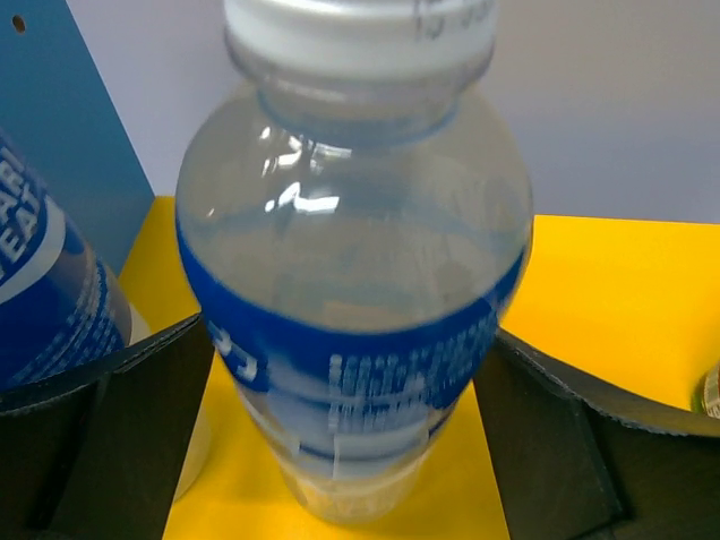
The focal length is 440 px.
Prompt: please estimate depth for point x=181, y=497
Tell me briefly.
Response: That's 188mm.

Prompt: Can you tell me which is farther away, point x=25, y=207 or point x=607, y=446? Tell me briefly.
Response: Point x=25, y=207 is further away.

Prompt: Distance from camera to point x=669, y=526: does it exceed 41mm? (yes/no)
Response: yes

Prompt: What distance is point x=598, y=300 from the camera at? Tell me briefly.
Response: It's 251mm away.

